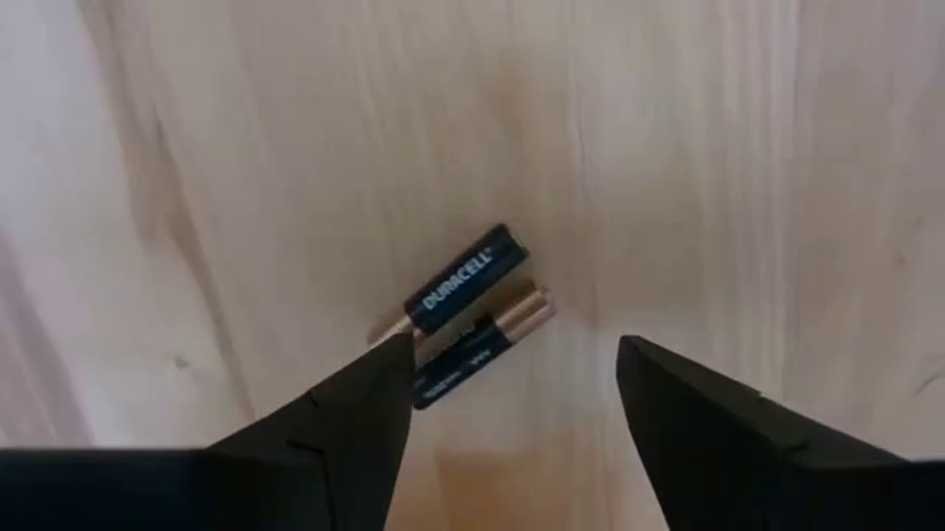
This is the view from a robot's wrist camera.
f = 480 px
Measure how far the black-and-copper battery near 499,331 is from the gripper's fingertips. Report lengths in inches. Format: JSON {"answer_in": 0.3}
